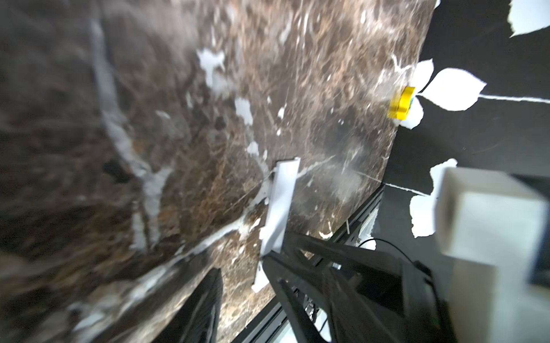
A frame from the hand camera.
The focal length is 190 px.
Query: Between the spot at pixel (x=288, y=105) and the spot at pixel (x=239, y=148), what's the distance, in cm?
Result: My estimate is 4.1 cm.
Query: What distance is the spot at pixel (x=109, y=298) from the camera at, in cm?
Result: 7.0 cm or so.
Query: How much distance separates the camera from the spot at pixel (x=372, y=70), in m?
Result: Approximately 0.204 m.
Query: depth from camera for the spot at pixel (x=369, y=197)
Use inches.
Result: About 16.9 in from the camera.
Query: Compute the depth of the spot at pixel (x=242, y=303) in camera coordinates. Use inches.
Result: That's 5.6 in.
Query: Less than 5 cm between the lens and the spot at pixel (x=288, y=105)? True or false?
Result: false
